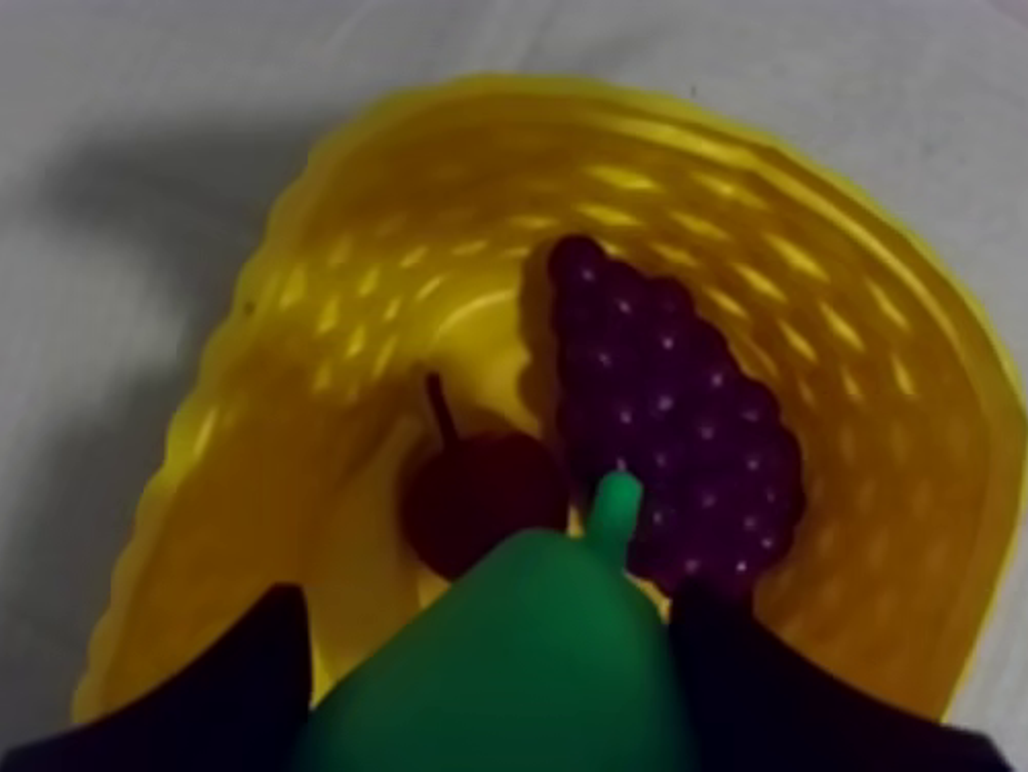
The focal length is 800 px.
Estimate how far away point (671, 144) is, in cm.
19.1
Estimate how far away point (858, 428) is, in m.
0.22
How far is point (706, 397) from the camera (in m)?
0.24
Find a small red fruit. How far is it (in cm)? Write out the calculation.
Location: (483, 504)
Opposite edges: (424, 563), (511, 431)
Size in pixels = √((511 - 424)² + (563 - 431)²) = 158 px
Physical size ≈ 4.9 cm
Distance from the camera = focal length · physical size / size in pixels = 800 · 4.9 / 158 = 24.8 cm
